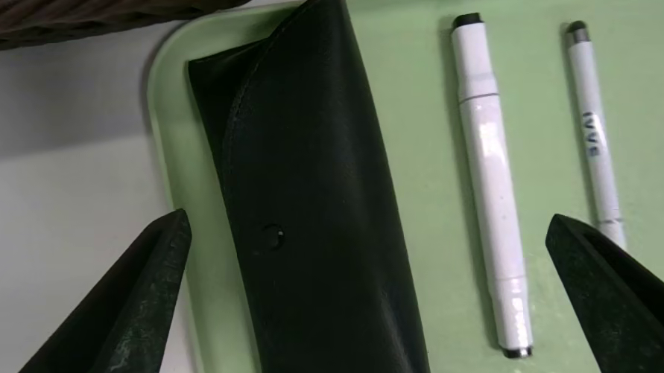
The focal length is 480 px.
1. distance from the marker at pixel column 489, row 179 to the case at pixel column 310, row 217? In m, please. Digits only.
0.084
2. In the real world, how wide is the marker? In m, please. Digits only.
0.017
3. Give an estimate of the overall length of the marker. In m, please. Digits only.
0.152
4. What depth does the camera see the pen at? In m, please. Digits only.
0.217
5. Can you tell me whether the case or the marker is closer to the camera?
case
